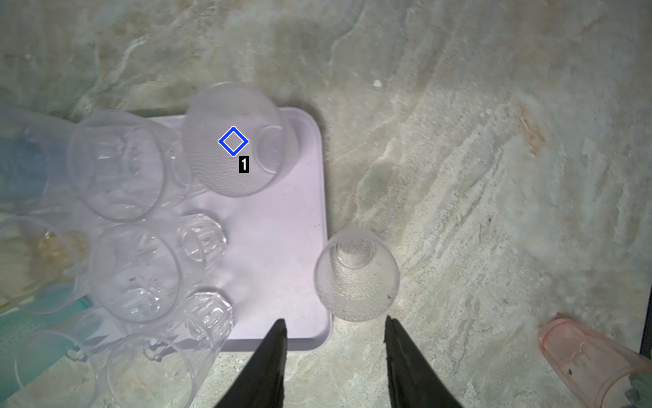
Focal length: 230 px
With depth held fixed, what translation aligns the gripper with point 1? You'd go 0.071 meters left and 0.049 meters up.
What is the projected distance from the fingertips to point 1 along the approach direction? It's 0.106 meters.
